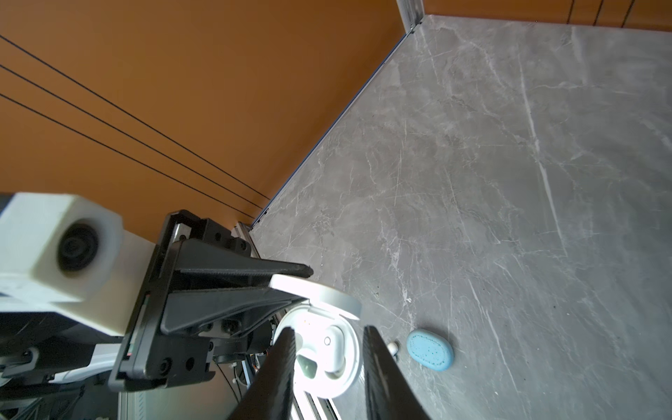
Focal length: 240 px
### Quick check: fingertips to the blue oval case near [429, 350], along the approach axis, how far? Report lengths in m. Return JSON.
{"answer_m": 0.134}

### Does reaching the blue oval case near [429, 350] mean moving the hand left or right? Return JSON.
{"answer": "right"}

